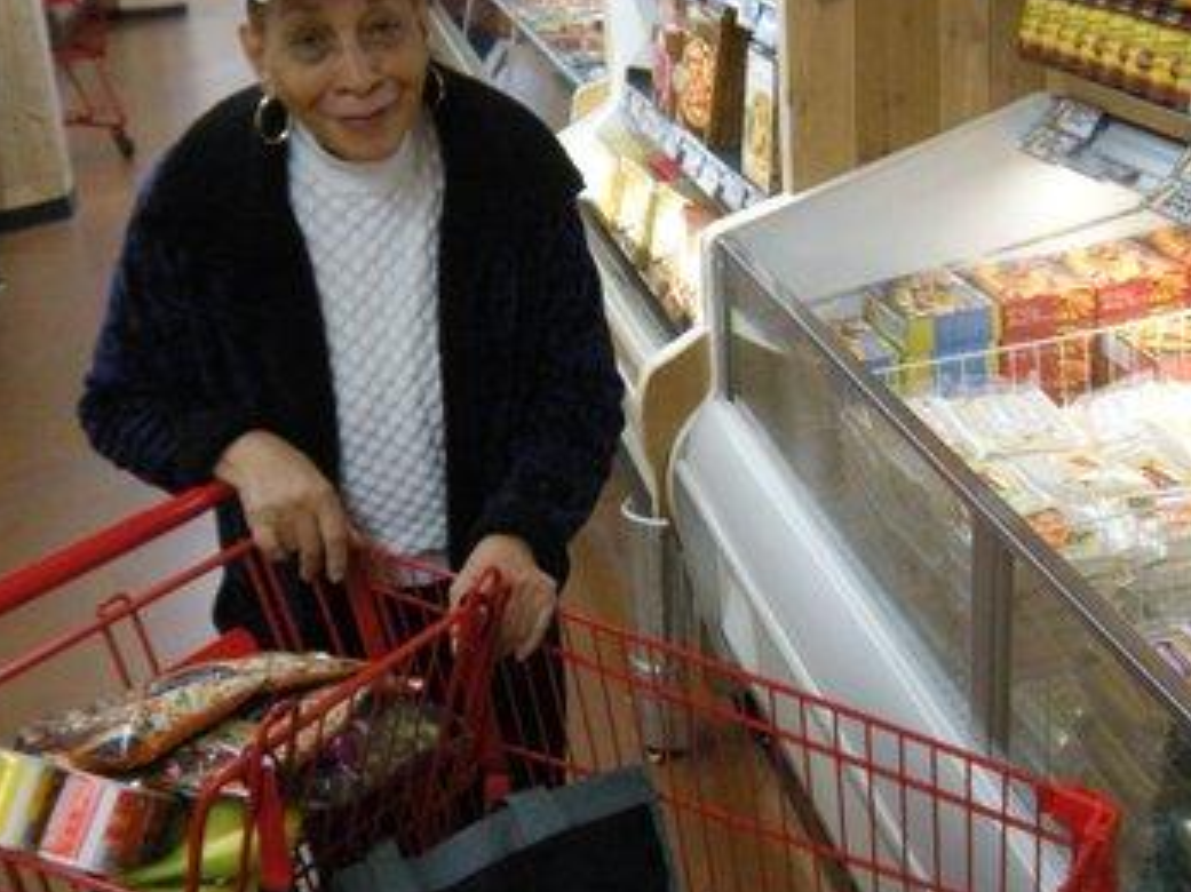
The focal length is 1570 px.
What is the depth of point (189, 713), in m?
1.402
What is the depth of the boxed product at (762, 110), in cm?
341.8
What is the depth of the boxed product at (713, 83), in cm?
392.2
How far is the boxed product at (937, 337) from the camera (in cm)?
262.3
